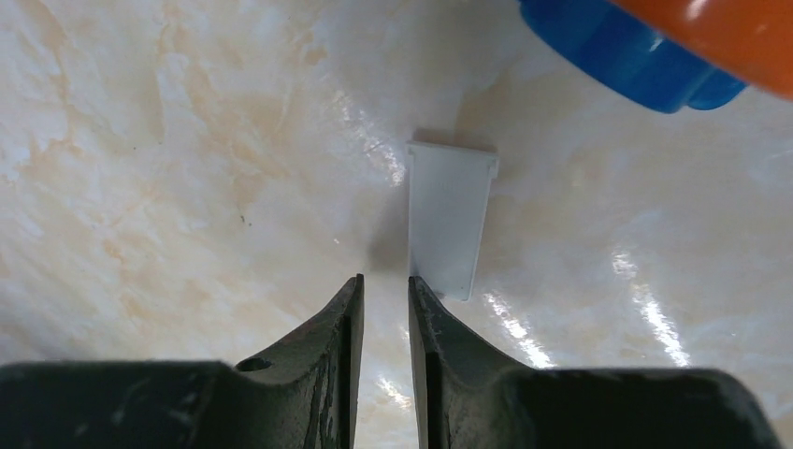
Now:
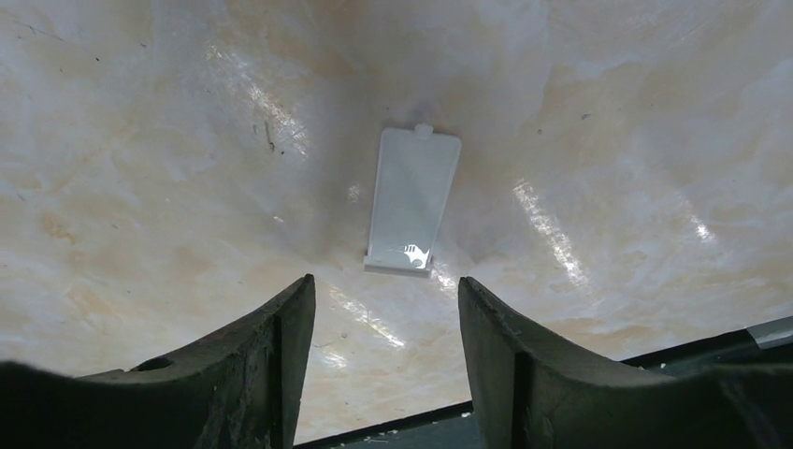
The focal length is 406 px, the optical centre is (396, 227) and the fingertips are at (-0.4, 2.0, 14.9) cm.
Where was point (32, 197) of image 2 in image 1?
[99, 228]
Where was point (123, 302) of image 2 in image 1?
[152, 312]
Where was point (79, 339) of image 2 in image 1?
[126, 334]
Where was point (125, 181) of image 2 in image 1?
[152, 228]
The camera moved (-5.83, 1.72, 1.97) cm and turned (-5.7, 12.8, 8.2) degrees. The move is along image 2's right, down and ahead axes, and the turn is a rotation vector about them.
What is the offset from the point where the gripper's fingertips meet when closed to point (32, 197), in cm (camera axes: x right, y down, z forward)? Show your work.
In image 1: (99, 228)
Lens distortion: small
Corrected for the turn = (99, 228) rotated by (5.7, -12.8, -8.2) degrees = (-69, 243)
Disparity in x = -69 − 32 = -101 px
Pixels from centre = -69 − 396 = -465 px
Depth = (focal length × move right − pixels from centre × move ahead) ÷ disparity = (406 × (-5.83) − (-465) × 1.97) ÷ (-101) = (-2366.98 − (-916.05)) ÷ (-101) = -1450.93 ÷ (-101) = 14.4 cm
Right of the camera ≈ -13.1 cm
Down from the camera ≈ -1.1 cm
From the fingertips = (right, down, depth) − fingertips = (-13.1, -1.1, 14.4) − (-0.4, 2.0, 14.9) = (-12.7, -3.1, -0.5) cm
Between the fingers? no
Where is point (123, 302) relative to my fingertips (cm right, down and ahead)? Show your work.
In image 1: (152, 312)
Lens distortion: small
Corrected for the turn = (152, 312) rotated by (5.7, -12.8, -8.2) degrees = (30, 328)
Disparity in x = 30 − 123 = -93 px
Pixels from centre = 30 − 396 = -366 px
Depth = (focal length × move right − pixels from centre × move ahead) ÷ disparity = (406 × (-5.83) − (-366) × 1.97) ÷ (-93) = (-2366.98 − (-721.02)) ÷ (-93) = -1645.96 ÷ (-93) = 17.7 cm
Right of the camera ≈ -12.1 cm
Down from the camera ≈ 3.3 cm
From the fingertips = (right, down, depth) − fingertips = (-12.1, 3.3, 17.7) − (-0.4, 2.0, 14.9) = (-11.7, 1.3, 2.8) cm
Between the fingers? no
